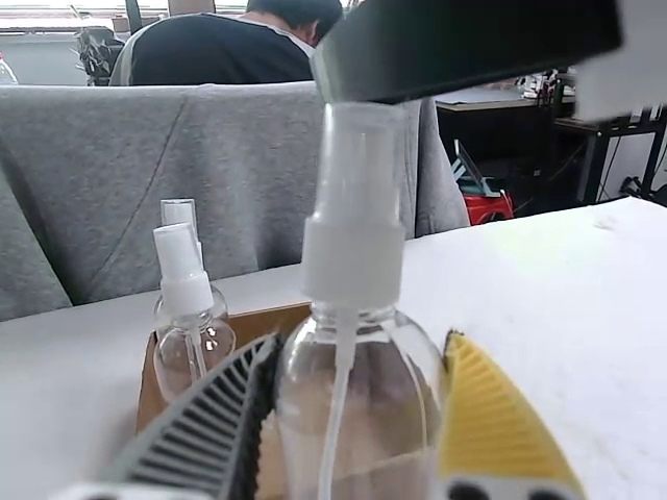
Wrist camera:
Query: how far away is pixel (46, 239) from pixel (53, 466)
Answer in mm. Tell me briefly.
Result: Pixel (46, 239) lies at a distance from pixel (53, 466) of about 223 mm.
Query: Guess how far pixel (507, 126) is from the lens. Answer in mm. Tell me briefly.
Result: Pixel (507, 126) is at a depth of 1820 mm.
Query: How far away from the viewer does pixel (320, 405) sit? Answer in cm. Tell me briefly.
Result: In this image, the depth of pixel (320, 405) is roughly 10.3 cm.
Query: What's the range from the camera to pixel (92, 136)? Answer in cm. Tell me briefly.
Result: The camera sees pixel (92, 136) at a depth of 41.2 cm.
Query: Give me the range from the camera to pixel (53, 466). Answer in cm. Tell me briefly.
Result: From the viewpoint of this photo, pixel (53, 466) is 29.9 cm away.
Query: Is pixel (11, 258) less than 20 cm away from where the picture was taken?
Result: No
